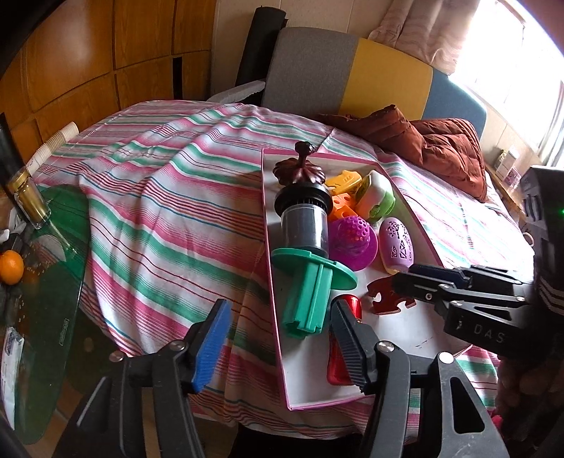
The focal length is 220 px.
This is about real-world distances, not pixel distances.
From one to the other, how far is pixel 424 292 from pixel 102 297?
0.274 m

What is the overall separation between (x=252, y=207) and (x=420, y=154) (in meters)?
0.419

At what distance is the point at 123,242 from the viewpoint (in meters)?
0.192

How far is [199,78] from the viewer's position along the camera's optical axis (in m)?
0.941

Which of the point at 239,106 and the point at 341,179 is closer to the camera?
the point at 341,179

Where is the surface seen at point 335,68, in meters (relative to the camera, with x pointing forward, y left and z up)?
(0.699, -0.243, 0.794)

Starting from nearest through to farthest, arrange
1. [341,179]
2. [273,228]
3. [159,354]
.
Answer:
[159,354], [273,228], [341,179]

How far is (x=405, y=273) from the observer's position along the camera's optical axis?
0.497 feet

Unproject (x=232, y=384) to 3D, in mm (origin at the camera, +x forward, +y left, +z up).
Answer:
(136, 36, -103)

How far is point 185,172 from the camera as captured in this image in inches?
11.22

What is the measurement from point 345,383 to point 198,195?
254mm

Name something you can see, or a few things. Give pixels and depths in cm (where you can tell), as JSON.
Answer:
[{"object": "green plunger toy", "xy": [307, 292], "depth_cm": 14.9}, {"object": "shiny red cylinder", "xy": [338, 359]}, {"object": "green glass side table", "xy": [53, 282]}, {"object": "brown jacket", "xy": [441, 151], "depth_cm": 39.1}]

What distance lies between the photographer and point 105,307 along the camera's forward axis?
148 mm

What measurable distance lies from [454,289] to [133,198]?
35.0cm

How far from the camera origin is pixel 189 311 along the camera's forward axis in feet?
0.536

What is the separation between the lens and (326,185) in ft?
0.837

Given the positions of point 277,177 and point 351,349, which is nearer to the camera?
point 351,349

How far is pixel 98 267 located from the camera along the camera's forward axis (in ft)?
0.531
